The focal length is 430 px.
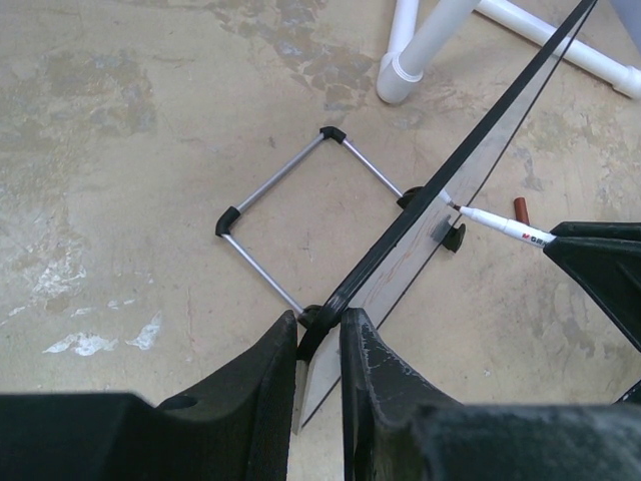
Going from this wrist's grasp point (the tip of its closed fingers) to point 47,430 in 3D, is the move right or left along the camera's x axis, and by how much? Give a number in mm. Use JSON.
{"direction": "left", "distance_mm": 23}

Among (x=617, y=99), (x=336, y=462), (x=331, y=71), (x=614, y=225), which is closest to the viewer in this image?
(x=614, y=225)

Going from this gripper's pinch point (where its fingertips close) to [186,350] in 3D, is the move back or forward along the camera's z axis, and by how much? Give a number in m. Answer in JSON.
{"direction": "forward", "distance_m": 0.171}

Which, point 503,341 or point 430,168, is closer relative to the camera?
point 503,341

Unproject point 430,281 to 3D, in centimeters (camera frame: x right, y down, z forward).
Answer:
(10.3, 3.8, 39.8)

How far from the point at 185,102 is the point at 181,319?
18.5cm

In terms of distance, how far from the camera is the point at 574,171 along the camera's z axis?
50.5 cm

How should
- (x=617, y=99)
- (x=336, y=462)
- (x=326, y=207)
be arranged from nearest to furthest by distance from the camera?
1. (x=336, y=462)
2. (x=326, y=207)
3. (x=617, y=99)

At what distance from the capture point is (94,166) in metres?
0.339

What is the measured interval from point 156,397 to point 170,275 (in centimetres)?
8.7

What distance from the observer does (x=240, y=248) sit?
1.151 feet

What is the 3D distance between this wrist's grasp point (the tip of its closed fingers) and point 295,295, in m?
0.209

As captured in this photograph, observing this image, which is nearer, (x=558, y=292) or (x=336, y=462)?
(x=336, y=462)

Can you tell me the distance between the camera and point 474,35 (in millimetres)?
522

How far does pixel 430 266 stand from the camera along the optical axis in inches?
15.84

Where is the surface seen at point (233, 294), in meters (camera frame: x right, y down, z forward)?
(-0.067, 0.042, 0.341)

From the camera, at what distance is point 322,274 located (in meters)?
0.368

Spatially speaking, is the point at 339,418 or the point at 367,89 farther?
the point at 367,89

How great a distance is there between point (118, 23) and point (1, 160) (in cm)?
15.4

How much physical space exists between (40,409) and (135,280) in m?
0.310

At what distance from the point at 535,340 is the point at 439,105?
0.879 ft

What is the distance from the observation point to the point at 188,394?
0.078 meters

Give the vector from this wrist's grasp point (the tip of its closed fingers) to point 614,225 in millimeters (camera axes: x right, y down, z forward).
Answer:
(161, -34, 79)

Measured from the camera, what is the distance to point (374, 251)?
14.0 cm

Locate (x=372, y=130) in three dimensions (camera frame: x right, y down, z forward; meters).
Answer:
(0.052, -0.110, 0.429)

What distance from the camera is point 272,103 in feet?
1.326

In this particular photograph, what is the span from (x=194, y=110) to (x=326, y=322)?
30.3cm
